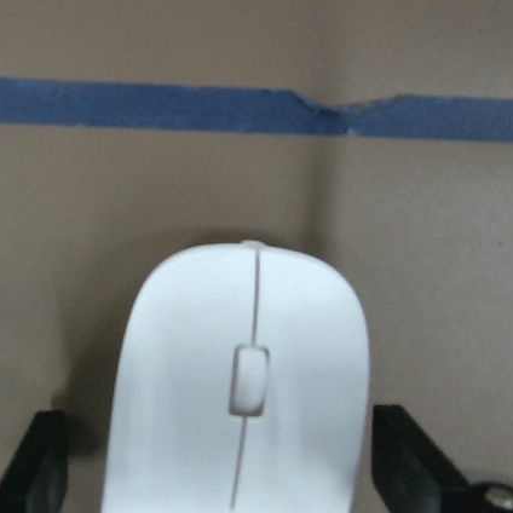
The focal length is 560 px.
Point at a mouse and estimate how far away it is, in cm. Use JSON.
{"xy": [240, 397], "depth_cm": 12.2}
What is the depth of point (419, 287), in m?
0.140
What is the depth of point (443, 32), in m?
0.124
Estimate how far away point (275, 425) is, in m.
0.124
